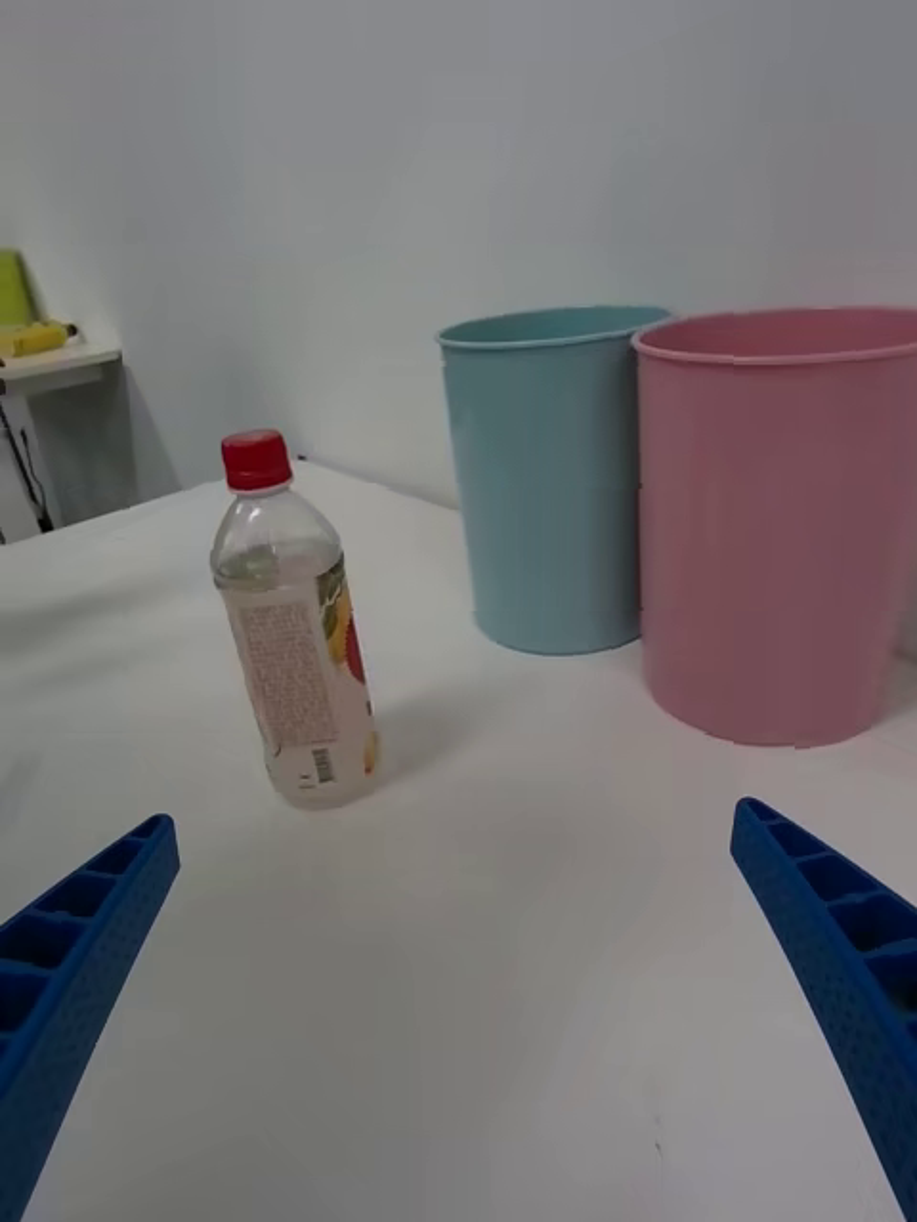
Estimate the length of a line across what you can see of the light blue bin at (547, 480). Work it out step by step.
True size ≈ 26.8 cm
Opposite edges: (553, 310), (553, 655)
Apparent size = 655 − 310 = 345 px
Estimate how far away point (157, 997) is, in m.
0.331
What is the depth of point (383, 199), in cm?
76.4
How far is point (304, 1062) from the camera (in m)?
0.299
